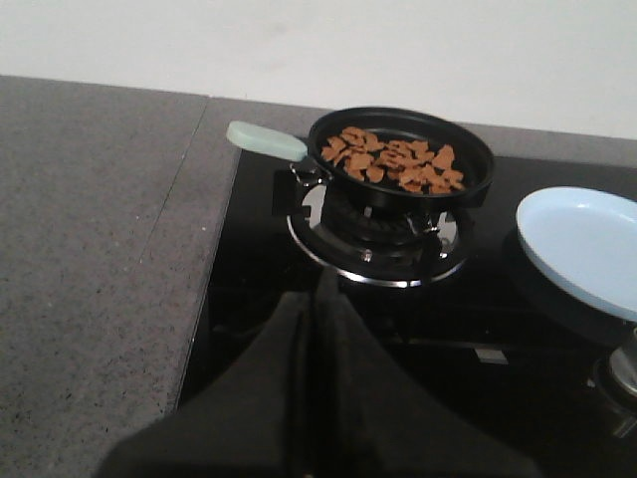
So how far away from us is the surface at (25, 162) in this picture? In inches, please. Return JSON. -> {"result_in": 19.8}
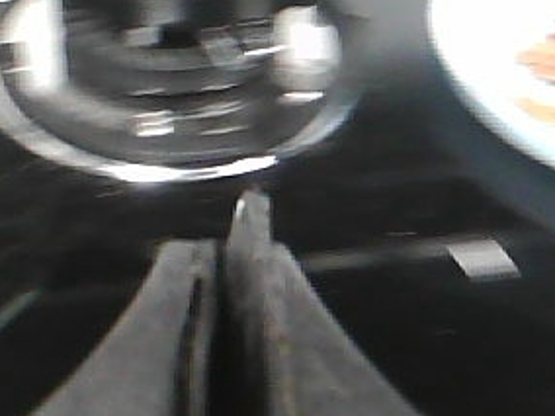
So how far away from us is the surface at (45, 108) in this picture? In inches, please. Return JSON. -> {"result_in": 15.7}
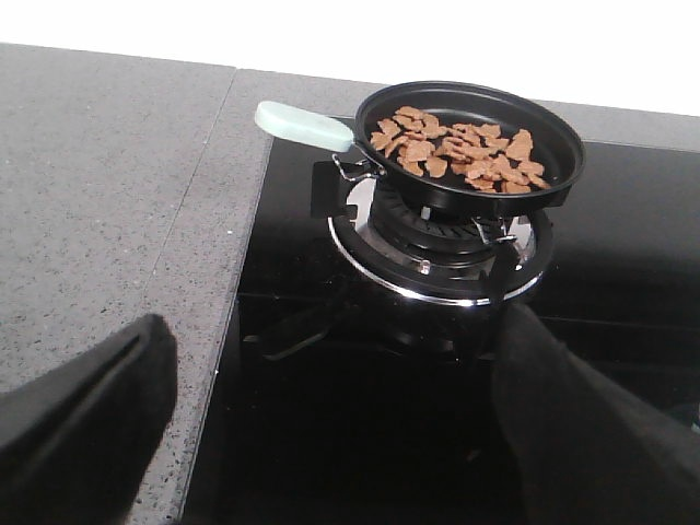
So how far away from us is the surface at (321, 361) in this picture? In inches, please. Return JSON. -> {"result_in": 12.9}
